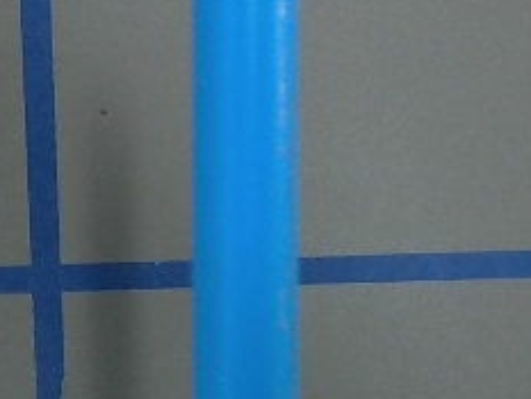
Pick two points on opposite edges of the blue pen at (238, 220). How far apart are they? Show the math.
Physical size ≈ 1.3 cm
Endpoints: (194, 220), (297, 220)
Size in the image = 297 - 194 = 103 px
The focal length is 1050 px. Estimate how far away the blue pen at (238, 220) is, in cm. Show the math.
Distance from the camera = focal length · physical size / size in the image = 1050 · 1.3 / 103 = 13.3 cm
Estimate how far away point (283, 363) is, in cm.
13.7
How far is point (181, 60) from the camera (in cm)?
34.4
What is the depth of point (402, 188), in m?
0.35
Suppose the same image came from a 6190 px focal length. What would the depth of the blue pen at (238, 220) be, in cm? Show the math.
Distance from the camera = focal length · physical size / size in the image = 6190 · 1.3 / 103 = 78.1 cm
